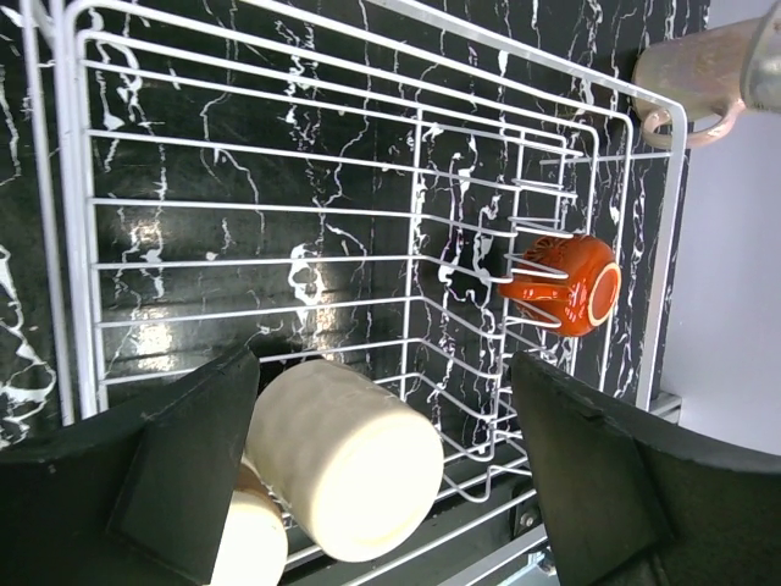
The gripper lines up with the squat reddish-brown cup by moving to the right.
As viewed by the camera, the dish rack at x=483, y=164 sits, relative to the gripper fingers, on the right.
